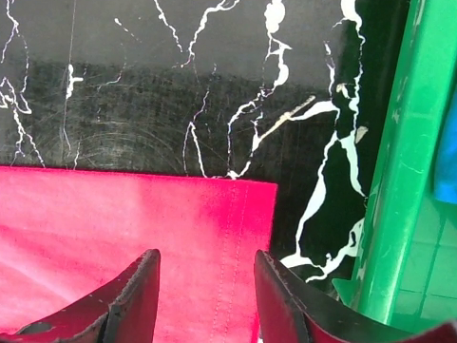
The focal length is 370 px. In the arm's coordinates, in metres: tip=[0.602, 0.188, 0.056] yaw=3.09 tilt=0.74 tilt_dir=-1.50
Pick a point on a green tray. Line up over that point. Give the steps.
Green tray: at (425, 268)
Spot straight below the gripper: (215, 238)
Offset right in the picture ≈ 0.102 m
Offset up in the picture ≈ -0.013 m
Picture right, in the arm's axes = (cos(yaw), sin(yaw)) = (cos(3.09), sin(3.09)) = (-0.999, 0.052)
Picture up, in the arm's axes = (-sin(yaw), cos(yaw)) = (-0.052, -0.999)
Move = offset right × picture right + offset up × picture up = 0.102 × (-0.999, 0.052) + (-0.013) × (-0.052, -0.999) = (-0.101, 0.018) m
Goal = tip + move = (0.602, 0.188) + (-0.101, 0.018) = (0.501, 0.206) m
Length of the move = √((-0.101)² + 0.018²) = 0.103 m
Lined up before moving (within 0.02 m)? 0.103 ≥ 0.02, so no
